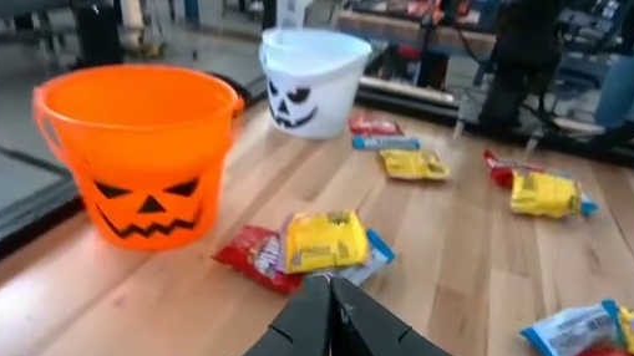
Horizontal move in the image needed to bring the orange bucket at x=138, y=136 to the yellow candy packet at x=324, y=237: right.
Left/right direction to push the red packet at x=249, y=254 to the orange bucket at x=138, y=136: left.
best vertical move in the frame to get away from the orange bucket at x=138, y=136: down
For the orange bucket at x=138, y=136 versus the yellow candy packet at x=324, y=237 in the camera frame, the vertical direction is up.
